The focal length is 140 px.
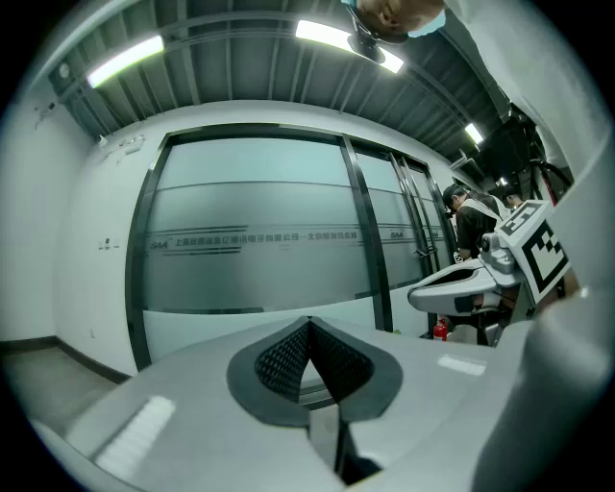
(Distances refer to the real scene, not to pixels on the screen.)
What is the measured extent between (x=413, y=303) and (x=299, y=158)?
1.492 m

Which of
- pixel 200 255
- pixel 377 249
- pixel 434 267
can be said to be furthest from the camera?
pixel 434 267

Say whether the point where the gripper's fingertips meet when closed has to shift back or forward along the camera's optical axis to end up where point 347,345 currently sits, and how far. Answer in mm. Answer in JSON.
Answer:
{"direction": "back", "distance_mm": 42}

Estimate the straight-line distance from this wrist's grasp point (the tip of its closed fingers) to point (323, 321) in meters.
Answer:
0.012

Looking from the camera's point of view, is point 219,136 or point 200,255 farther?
point 219,136

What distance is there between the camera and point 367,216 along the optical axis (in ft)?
3.959

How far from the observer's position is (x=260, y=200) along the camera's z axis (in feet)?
3.732

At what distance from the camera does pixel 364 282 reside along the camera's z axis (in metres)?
1.180

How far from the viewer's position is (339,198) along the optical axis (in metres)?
1.289

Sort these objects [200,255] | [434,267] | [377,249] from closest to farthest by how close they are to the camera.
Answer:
[200,255] → [377,249] → [434,267]

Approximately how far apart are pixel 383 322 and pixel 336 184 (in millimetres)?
1313

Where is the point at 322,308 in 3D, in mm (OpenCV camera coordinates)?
(119, 494, 1062)

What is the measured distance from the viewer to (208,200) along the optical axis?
104.8 centimetres

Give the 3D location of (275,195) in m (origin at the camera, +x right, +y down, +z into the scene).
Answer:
(-0.267, -0.419, 1.171)

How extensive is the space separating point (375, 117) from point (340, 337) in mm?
2770

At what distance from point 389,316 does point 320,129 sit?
1977 millimetres

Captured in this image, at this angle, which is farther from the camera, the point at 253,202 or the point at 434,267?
the point at 434,267

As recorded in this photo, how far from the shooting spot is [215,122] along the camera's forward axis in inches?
44.97

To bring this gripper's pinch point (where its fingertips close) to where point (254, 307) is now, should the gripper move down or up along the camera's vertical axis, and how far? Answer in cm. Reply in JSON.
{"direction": "down", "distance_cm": 40.5}

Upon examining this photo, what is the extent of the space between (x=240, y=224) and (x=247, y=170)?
0.519m

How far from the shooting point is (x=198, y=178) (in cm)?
106.2

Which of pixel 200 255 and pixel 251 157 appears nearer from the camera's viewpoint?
pixel 200 255

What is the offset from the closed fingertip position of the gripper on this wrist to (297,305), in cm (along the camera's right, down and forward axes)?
(-8.0, 39.7, 92.7)

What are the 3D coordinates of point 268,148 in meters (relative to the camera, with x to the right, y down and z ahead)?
(-0.379, -0.958, 1.256)

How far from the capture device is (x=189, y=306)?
870 mm

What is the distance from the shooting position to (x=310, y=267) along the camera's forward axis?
3.653 feet

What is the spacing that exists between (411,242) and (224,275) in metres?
1.805
